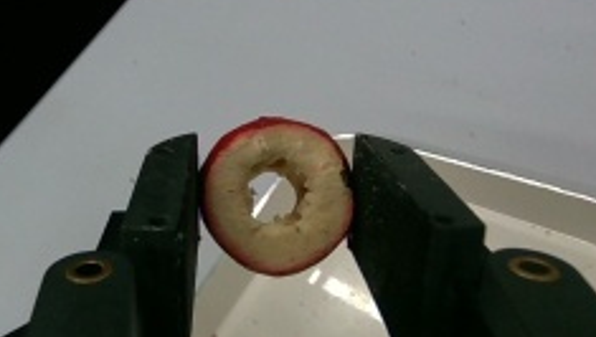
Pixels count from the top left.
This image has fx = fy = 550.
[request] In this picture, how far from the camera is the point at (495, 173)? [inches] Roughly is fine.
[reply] approx. 8 in
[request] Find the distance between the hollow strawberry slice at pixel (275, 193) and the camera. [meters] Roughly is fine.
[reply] approx. 0.26 m
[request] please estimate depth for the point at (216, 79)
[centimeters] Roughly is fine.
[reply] approx. 37 cm
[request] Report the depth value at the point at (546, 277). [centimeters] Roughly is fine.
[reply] approx. 7 cm
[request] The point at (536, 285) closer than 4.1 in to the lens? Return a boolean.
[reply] true
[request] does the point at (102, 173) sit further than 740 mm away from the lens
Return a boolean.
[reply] false
